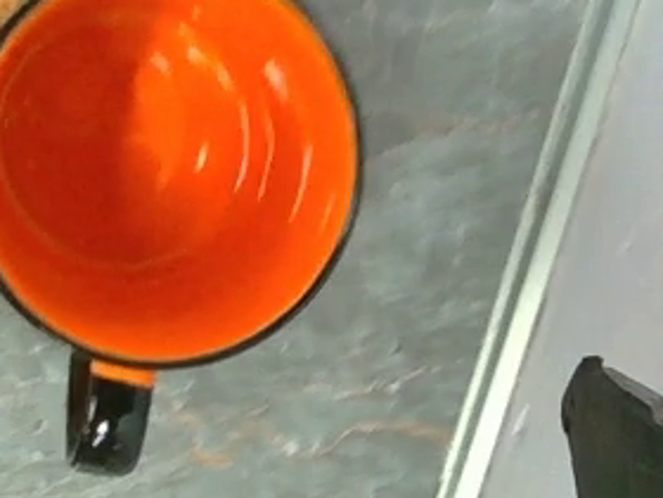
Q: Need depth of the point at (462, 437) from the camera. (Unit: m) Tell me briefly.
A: 0.364m.
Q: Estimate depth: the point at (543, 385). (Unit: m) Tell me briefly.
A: About 0.395m.
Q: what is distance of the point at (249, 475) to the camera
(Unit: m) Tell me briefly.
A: Estimated at 0.334m.
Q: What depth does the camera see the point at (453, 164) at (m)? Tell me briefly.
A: The depth is 0.339m.
